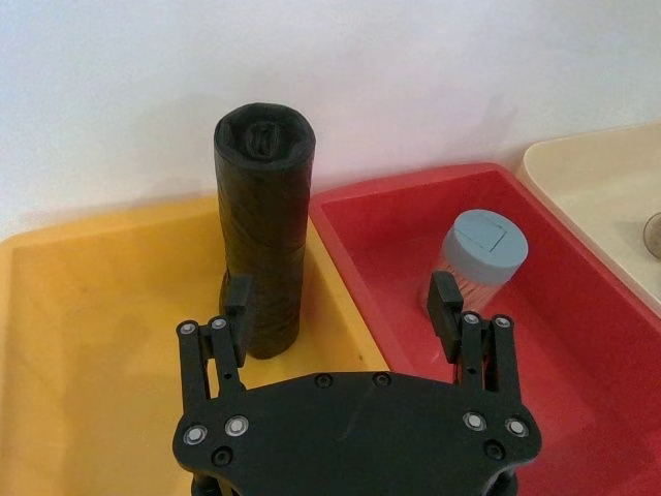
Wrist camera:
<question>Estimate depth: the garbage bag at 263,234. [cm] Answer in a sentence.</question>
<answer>Along the camera's viewing axis, the garbage bag at 263,234 is 18.8 centimetres out.</answer>
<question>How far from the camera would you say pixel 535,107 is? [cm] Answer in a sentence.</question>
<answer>In camera coordinates, pixel 535,107 has a depth of 34.7 centimetres.</answer>
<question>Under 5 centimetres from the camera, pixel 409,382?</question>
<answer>no</answer>
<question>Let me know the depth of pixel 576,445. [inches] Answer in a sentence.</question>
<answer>The depth of pixel 576,445 is 10.8 inches.</answer>
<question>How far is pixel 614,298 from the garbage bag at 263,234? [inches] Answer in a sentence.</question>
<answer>The vector from pixel 614,298 to the garbage bag at 263,234 has a length of 9.7 inches.</answer>
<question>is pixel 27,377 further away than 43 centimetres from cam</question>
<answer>no</answer>
